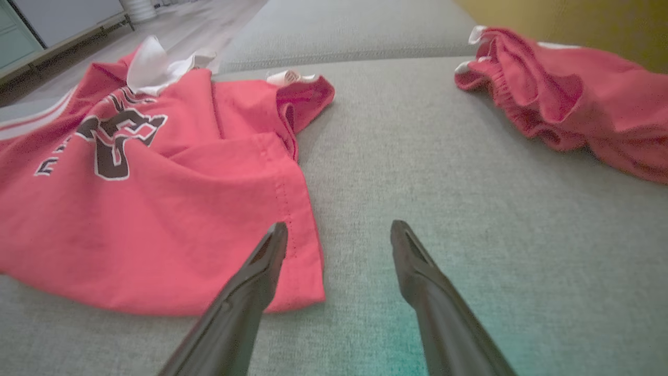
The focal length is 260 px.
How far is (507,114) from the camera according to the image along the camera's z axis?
0.183m

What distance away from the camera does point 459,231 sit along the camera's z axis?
0.142 metres

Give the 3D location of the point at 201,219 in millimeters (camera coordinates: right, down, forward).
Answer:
(-75, 5, 144)

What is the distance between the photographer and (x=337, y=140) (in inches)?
7.80

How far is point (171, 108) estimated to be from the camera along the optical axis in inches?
9.68

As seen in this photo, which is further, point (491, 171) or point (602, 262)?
point (491, 171)

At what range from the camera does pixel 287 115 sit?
7.36 inches

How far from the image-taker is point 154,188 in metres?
0.156

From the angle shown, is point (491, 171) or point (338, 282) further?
point (491, 171)

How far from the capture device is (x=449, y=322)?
0.217ft

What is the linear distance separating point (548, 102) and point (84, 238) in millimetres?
284

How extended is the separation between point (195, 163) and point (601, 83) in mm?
279

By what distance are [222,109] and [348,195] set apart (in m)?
0.144

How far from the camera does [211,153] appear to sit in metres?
0.171

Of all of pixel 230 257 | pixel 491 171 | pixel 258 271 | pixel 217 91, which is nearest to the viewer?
pixel 258 271

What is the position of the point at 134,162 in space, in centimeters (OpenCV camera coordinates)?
(-13.7, -3.3, 17.3)

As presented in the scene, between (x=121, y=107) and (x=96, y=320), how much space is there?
8.79 inches

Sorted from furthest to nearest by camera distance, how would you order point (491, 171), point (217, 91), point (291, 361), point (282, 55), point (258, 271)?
point (282, 55) > point (217, 91) > point (491, 171) > point (291, 361) > point (258, 271)

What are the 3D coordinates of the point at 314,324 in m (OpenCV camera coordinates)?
(-0.009, 0.054, 0.120)

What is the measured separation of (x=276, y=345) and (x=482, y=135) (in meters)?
0.198

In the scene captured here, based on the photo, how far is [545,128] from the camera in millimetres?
167

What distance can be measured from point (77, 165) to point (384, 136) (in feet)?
0.716

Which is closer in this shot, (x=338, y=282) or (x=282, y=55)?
(x=338, y=282)
